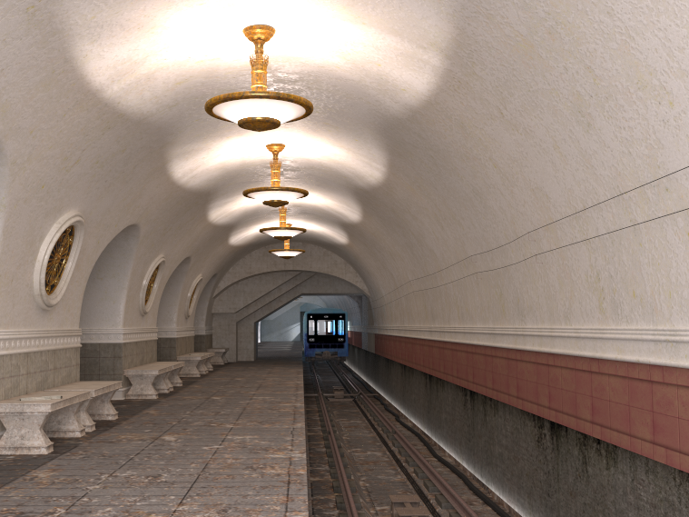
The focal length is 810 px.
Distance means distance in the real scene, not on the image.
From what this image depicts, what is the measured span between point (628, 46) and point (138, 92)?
16.7 ft

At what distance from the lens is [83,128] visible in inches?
318

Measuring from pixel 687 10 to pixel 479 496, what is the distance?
7.76 metres

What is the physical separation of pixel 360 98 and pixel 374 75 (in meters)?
0.93

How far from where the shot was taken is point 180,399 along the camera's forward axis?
1372 centimetres

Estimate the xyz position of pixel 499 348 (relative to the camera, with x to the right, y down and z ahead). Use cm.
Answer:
(194, 113, 1020)

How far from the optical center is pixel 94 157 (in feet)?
29.4

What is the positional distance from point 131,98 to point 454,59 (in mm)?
3423

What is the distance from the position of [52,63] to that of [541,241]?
4764 mm

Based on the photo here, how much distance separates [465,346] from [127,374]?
229 inches

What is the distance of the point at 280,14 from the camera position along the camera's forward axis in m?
7.13

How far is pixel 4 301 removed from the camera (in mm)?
8187

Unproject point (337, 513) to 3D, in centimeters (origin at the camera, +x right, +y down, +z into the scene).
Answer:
(-9, 309, 975)

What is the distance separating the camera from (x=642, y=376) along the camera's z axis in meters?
5.99

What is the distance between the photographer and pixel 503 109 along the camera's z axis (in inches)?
276

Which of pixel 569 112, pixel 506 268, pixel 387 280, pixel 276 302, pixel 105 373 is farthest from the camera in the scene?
pixel 276 302

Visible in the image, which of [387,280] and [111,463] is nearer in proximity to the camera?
[111,463]

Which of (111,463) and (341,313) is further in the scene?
(341,313)

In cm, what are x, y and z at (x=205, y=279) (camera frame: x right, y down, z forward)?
(-398, 60, 2290)

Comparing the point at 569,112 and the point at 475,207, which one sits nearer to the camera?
the point at 569,112

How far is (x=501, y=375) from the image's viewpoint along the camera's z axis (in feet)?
33.2

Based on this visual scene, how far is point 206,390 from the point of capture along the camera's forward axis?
15.7 meters

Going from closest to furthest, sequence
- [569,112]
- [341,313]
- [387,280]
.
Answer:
[569,112] → [387,280] → [341,313]
